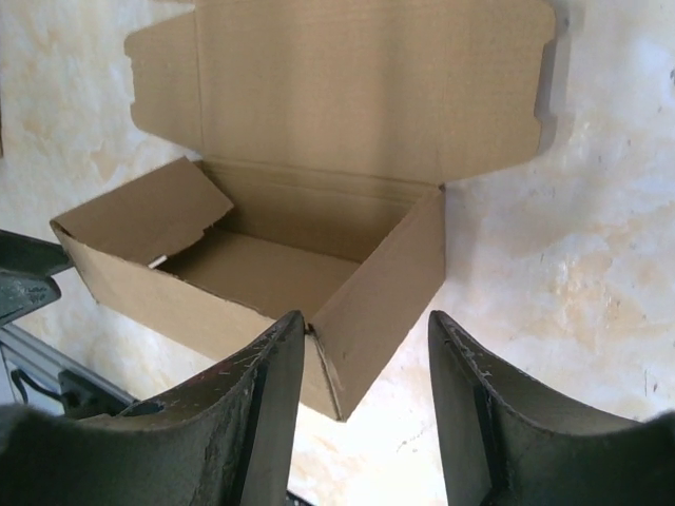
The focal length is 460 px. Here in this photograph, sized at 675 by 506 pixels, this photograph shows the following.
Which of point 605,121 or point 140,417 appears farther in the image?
point 605,121

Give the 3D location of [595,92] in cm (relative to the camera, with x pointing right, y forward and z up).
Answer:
(9.9, 16.6, 6.2)

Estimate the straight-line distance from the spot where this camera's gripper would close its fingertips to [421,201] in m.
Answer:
0.074

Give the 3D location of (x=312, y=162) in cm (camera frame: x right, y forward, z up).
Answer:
(-1.3, 26.2, 5.1)

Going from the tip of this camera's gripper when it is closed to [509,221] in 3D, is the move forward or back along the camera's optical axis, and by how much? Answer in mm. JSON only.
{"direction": "forward", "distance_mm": 52}

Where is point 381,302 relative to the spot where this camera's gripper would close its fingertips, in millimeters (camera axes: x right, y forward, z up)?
(8, 32, 2)

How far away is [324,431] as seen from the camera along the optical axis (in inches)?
12.54

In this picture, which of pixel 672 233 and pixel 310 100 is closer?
pixel 672 233

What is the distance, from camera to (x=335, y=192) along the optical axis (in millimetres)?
257

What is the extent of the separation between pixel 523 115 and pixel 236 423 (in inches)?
6.63

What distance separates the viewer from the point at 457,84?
19.9cm

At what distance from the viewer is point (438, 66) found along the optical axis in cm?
20.3

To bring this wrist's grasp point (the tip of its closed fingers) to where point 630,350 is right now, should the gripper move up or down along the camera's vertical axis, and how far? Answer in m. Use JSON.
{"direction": "down", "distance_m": 0.020}

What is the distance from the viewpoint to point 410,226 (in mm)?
189

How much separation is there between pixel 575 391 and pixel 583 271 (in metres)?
0.059

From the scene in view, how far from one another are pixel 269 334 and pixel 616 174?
146 millimetres

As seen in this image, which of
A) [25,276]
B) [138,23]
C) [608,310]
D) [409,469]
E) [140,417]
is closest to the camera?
[140,417]

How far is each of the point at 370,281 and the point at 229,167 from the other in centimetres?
17.1

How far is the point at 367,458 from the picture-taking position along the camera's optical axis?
0.299m

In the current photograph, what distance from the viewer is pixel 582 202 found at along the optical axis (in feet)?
0.587

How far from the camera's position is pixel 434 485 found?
26.9 cm

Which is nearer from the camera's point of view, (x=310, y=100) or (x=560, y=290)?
(x=560, y=290)

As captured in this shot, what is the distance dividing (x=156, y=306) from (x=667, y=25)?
0.237m

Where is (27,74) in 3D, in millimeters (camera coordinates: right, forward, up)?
(-283, 444, 165)

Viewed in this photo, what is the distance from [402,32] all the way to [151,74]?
0.667 ft

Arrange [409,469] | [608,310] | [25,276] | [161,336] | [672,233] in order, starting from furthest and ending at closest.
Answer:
[161,336]
[409,469]
[25,276]
[608,310]
[672,233]

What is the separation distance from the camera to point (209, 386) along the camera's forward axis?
0.087 metres
